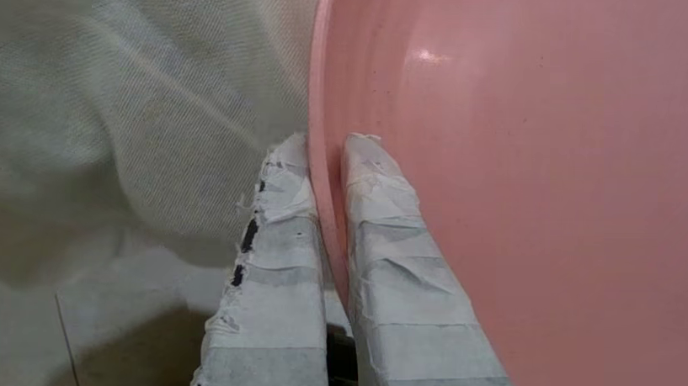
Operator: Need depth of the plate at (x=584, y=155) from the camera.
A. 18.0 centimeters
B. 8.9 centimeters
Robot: A
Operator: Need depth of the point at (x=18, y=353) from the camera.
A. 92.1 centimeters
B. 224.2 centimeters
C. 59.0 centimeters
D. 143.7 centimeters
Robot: C
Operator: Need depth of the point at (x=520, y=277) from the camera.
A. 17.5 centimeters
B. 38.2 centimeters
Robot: A
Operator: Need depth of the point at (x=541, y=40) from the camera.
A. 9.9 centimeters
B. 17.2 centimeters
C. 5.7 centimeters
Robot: B
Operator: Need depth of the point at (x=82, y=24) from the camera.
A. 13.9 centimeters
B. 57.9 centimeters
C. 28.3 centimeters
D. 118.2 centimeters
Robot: A
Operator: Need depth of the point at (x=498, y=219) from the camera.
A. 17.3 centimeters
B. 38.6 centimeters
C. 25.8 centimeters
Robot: A
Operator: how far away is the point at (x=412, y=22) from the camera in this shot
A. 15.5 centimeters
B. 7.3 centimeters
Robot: A
